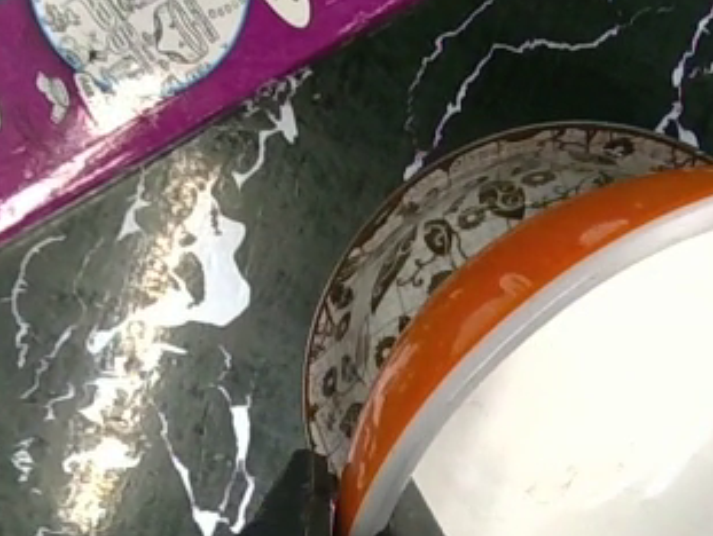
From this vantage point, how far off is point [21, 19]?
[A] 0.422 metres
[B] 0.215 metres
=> B
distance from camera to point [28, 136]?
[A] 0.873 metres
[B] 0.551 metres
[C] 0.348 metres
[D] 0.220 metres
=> D
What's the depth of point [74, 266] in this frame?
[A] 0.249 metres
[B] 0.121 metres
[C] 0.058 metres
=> A
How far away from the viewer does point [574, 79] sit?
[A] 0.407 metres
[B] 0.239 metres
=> B
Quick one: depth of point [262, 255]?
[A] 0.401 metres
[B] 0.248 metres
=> B
